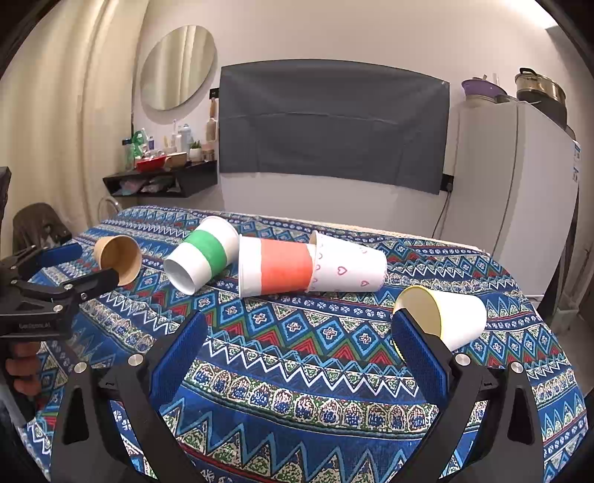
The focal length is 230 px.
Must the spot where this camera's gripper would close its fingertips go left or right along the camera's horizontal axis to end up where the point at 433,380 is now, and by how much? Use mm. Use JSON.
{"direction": "right", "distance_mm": 49}

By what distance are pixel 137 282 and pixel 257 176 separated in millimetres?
949

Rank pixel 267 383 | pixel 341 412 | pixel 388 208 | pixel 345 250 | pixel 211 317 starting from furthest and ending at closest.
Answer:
pixel 388 208 > pixel 345 250 > pixel 211 317 > pixel 267 383 > pixel 341 412

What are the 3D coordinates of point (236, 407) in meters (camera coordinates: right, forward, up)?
(-0.045, 0.139, -0.121)

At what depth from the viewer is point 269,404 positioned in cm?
14.5

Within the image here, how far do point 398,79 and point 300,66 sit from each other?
18.45 inches

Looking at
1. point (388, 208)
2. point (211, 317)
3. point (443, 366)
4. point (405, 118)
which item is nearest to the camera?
point (443, 366)

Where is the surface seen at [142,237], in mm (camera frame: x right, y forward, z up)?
(-314, 393, 22)

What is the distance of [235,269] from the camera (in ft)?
1.024

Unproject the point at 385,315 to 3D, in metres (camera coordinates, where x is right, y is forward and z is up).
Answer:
(0.104, 0.242, -0.078)

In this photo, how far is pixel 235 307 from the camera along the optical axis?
24.5 cm

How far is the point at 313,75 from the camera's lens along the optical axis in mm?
844

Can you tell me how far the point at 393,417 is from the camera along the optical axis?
0.429 ft

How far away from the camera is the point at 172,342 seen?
78 millimetres

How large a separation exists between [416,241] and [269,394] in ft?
1.324

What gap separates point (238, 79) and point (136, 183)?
2.513 ft

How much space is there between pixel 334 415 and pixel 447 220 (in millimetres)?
1159

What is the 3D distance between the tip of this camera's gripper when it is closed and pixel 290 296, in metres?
0.142

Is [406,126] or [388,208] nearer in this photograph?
[406,126]

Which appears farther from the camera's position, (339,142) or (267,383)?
(339,142)

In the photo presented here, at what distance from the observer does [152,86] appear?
95.1cm

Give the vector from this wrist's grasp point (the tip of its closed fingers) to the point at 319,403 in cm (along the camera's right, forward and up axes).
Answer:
(1.7, 1.8, -8.5)

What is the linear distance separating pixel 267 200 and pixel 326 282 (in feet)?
3.220

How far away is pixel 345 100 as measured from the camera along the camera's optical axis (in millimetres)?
872

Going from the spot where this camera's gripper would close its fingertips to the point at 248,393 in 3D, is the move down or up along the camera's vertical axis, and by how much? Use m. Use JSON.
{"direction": "down", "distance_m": 0.078}

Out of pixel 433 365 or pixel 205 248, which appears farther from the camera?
pixel 205 248

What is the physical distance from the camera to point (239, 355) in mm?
185
